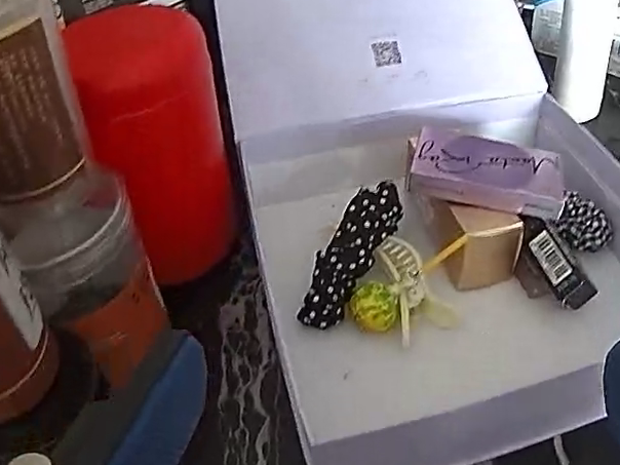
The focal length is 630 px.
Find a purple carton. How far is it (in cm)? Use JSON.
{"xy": [455, 167], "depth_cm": 35.6}
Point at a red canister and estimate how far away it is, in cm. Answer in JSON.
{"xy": [142, 66], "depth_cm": 29.5}
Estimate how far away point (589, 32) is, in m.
0.476
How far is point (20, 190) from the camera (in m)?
0.235
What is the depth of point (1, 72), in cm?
20.6
